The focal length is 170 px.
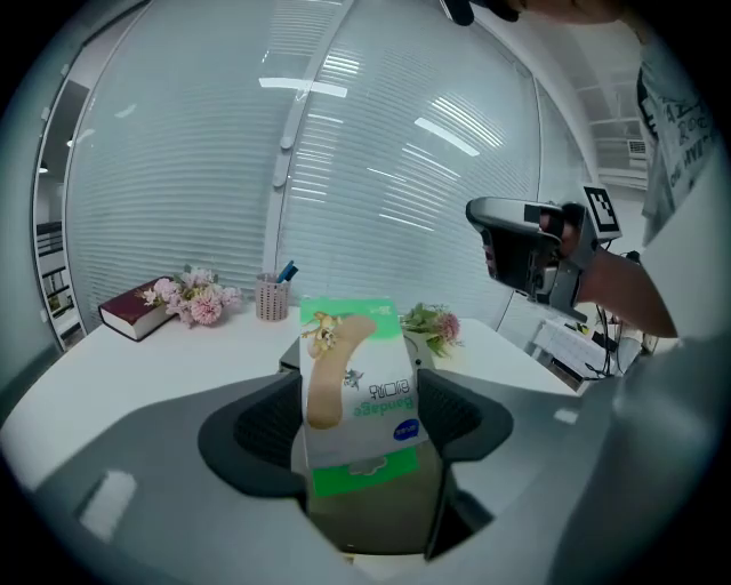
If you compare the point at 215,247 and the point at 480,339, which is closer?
the point at 215,247

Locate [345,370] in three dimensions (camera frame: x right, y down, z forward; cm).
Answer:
(-0.9, 4.5, 8.9)

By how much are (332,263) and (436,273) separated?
15.01 inches

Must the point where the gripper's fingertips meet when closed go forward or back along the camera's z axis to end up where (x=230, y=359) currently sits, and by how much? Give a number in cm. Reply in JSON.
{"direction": "forward", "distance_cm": 12.8}

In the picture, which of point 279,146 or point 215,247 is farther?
point 215,247

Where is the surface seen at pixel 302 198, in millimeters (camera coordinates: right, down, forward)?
(-158, -243, 411)

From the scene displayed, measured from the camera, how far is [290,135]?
0.32 metres

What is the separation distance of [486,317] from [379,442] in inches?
37.82

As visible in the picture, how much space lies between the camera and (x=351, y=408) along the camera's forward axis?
0.257 feet

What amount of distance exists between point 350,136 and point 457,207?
42.4 centimetres

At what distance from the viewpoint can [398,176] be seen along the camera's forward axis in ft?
1.47

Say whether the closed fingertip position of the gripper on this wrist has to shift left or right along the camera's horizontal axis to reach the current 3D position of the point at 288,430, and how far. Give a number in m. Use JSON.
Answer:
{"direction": "left", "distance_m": 0.042}

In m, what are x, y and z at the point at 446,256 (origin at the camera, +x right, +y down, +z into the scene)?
(0.312, -0.122, 0.593)

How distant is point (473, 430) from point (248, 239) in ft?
1.71

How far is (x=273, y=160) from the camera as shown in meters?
0.34

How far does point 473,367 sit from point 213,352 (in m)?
0.56

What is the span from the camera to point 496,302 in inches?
30.54

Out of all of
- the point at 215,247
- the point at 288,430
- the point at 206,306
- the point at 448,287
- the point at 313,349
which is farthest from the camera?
the point at 448,287

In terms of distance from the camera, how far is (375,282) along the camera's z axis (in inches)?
21.69

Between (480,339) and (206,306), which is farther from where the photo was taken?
(480,339)

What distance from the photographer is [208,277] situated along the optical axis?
29.7 cm

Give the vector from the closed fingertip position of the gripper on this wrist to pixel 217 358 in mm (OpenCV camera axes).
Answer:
(-253, 64, 119)

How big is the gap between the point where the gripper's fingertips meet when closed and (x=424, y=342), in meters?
0.27

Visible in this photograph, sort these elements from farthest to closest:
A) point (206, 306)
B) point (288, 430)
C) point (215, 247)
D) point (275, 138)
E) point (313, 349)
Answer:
1. point (215, 247)
2. point (275, 138)
3. point (206, 306)
4. point (313, 349)
5. point (288, 430)

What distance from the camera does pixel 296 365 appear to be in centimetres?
21.0

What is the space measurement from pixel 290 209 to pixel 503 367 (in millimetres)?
721

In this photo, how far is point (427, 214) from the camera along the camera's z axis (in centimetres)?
51.7
